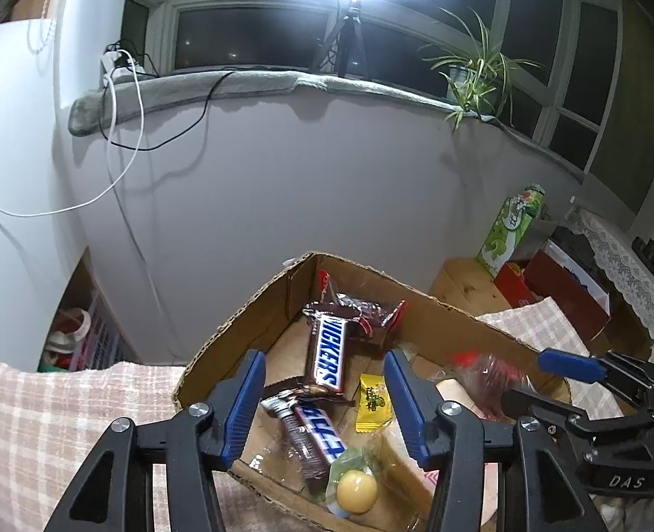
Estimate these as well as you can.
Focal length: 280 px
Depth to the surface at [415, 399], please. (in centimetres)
Looks like 7.6cm.
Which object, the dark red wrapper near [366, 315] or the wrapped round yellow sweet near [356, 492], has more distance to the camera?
I think the dark red wrapper.
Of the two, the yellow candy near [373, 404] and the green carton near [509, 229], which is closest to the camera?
Looks like the yellow candy.
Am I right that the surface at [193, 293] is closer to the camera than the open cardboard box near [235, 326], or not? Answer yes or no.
no
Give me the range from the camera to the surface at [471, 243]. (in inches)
Roughly 31.3in.
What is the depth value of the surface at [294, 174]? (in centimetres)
Estimated at 51.7cm.
